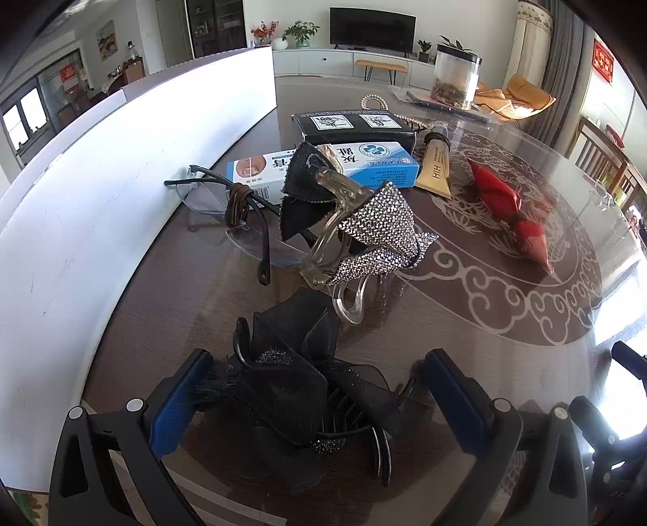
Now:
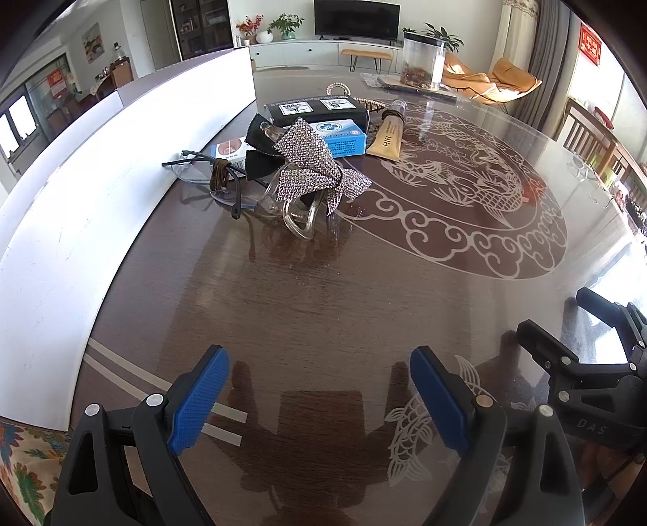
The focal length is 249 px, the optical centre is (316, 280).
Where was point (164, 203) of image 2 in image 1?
[166, 233]
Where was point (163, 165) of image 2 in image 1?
[165, 184]
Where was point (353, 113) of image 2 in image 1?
[399, 134]
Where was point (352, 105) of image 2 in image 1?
[397, 124]
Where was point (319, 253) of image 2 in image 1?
[372, 327]
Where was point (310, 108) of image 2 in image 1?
[350, 124]
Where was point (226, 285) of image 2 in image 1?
hidden
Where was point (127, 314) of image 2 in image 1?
[124, 384]
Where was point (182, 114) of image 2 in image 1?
[192, 119]
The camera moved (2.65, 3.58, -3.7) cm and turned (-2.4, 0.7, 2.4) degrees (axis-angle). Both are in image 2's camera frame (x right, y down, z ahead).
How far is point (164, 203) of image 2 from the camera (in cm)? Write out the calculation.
In image 1: (166, 233)
Lens distortion: too large to triangulate
Depth by eye ≈ 19.7 cm
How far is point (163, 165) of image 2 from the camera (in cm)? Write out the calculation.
In image 1: (165, 184)
Lens distortion: too large to triangulate
Depth by eye ≈ 18.5 cm
